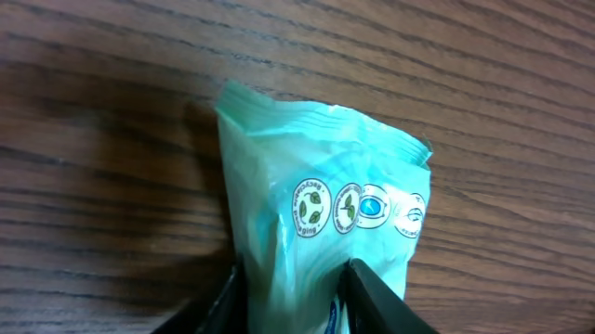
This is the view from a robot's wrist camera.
quick one: wrist camera frame, up or down for the fingers to point at the teal wipes packet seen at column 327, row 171
Reply in plain English. For the jaws to point directly at the teal wipes packet, the camera frame direction is up.
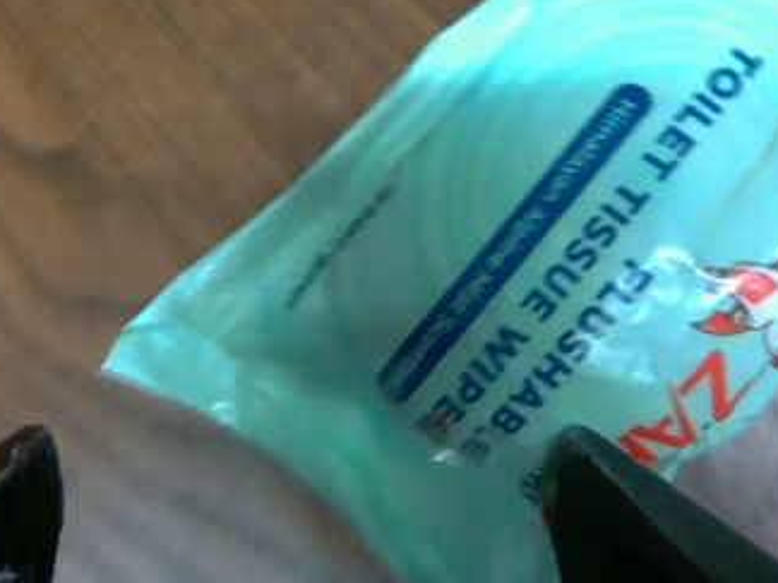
quick one: wrist camera frame, up or down for the fingers to point at the teal wipes packet
Reply in plain English. For the jaws to point directly at the teal wipes packet, the camera frame direction is up.
